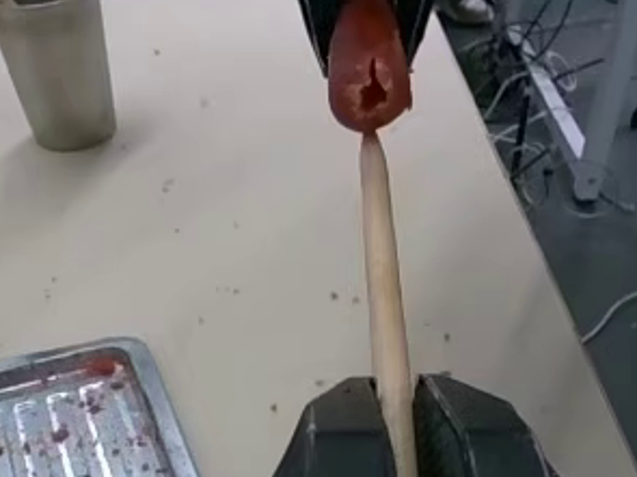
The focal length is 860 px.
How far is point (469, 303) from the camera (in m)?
0.384
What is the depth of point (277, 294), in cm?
38.9
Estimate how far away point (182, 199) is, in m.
0.448
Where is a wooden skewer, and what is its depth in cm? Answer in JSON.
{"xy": [385, 288], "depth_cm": 11.2}
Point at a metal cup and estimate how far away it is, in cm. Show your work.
Location: (59, 50)
Endpoints: (5, 61), (106, 47)
Span in the image = √((106 − 5)² + (61 − 47)²) = 102 px
Physical span ≈ 5.3 cm
Depth = focal length × physical span / span in the image = 860 × 5.3 / 102 = 44.7 cm
